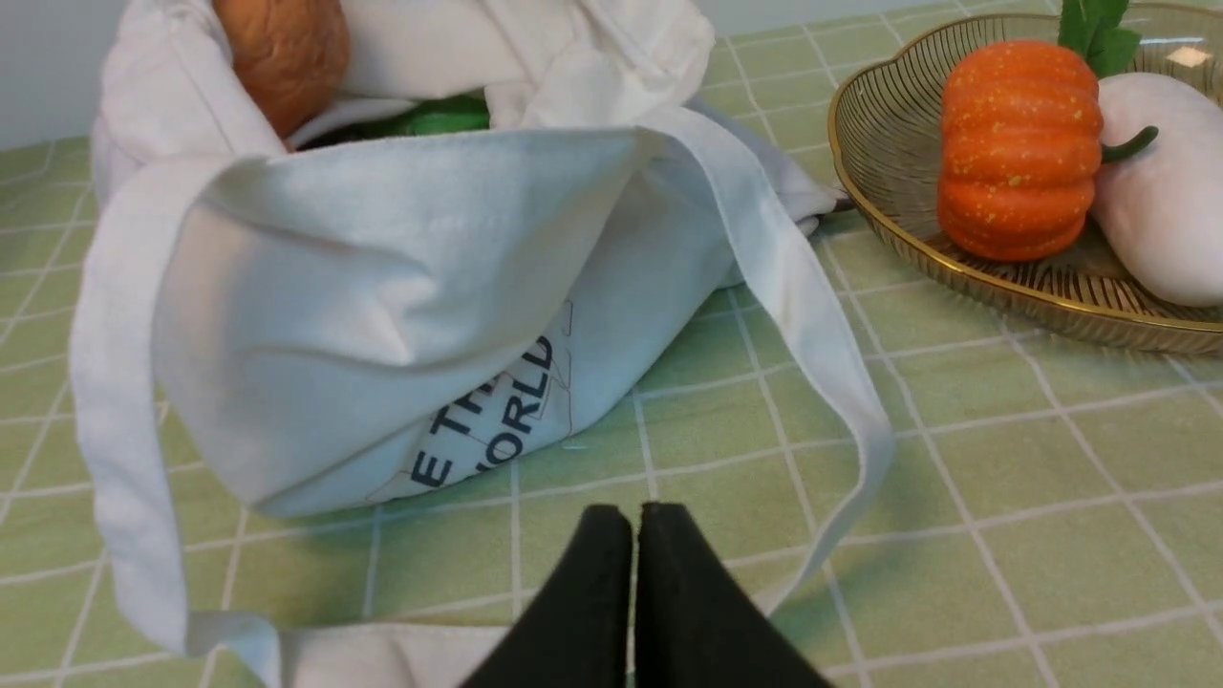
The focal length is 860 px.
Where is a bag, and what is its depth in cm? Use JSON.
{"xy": [393, 304], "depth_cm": 22.3}
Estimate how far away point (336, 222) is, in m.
0.209
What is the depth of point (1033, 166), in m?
0.300
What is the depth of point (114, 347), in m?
0.177
